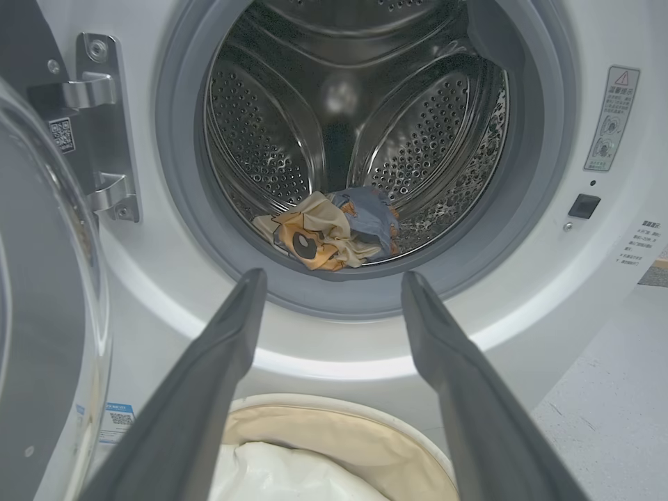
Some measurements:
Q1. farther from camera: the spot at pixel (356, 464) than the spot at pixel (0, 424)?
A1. yep

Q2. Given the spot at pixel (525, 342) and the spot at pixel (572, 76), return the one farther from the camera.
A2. spot at pixel (525, 342)

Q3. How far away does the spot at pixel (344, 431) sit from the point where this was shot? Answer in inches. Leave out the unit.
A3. 16.8

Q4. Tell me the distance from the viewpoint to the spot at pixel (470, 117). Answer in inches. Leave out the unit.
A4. 24.1

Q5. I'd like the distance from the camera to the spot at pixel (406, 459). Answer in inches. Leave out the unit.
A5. 16.4

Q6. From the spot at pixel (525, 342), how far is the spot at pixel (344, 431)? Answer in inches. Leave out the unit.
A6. 9.5

